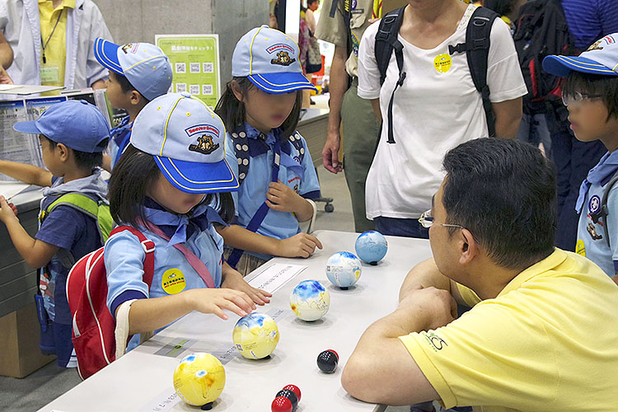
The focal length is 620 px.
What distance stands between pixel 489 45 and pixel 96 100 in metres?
2.05

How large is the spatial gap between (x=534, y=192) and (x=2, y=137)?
2470 millimetres

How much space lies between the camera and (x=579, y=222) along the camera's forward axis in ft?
6.56

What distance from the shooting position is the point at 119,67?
8.96 ft

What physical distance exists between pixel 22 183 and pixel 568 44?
2.99m

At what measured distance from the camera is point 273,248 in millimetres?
2123

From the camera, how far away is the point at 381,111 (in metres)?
2.53

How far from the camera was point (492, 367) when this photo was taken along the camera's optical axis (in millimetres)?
1098

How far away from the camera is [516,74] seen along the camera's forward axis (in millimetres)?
2225

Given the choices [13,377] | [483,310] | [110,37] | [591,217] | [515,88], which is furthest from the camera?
[110,37]

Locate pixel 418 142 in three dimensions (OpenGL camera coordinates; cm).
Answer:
(40, 23, -225)

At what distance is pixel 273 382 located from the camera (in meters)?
1.26

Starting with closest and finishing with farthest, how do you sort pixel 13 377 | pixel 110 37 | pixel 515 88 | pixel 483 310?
pixel 483 310 < pixel 515 88 < pixel 13 377 < pixel 110 37

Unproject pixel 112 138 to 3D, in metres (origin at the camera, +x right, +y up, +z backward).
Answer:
(-0.91, 0.31, -2.86)

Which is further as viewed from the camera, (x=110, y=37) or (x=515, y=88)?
(x=110, y=37)

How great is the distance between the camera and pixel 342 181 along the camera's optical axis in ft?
25.4

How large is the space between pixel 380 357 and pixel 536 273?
0.35 meters

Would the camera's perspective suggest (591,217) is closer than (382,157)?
Yes

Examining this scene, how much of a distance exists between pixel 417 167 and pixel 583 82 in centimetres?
61

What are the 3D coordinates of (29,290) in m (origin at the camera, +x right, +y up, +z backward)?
(-1.31, -0.40, -2.90)

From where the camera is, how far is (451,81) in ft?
7.14

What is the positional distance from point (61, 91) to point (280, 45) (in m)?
1.43

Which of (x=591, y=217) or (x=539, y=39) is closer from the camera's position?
(x=591, y=217)
